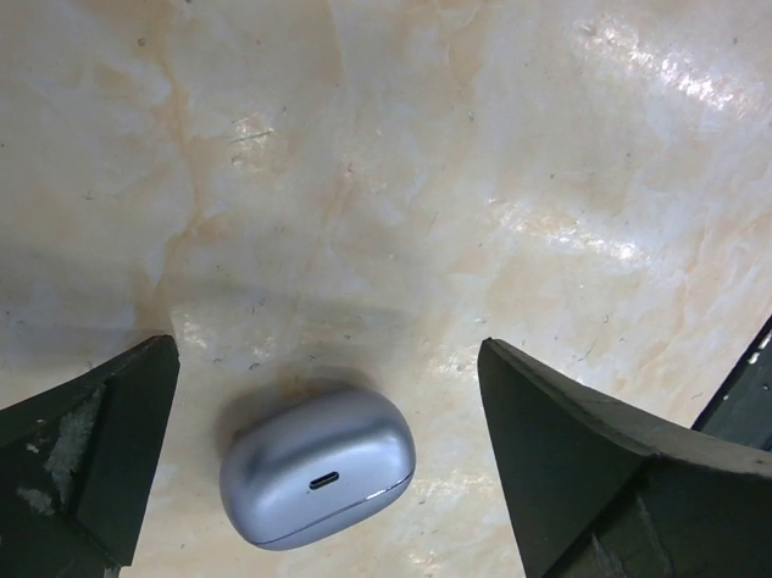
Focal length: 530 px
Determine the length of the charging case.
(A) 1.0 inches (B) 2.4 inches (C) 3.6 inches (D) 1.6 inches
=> B
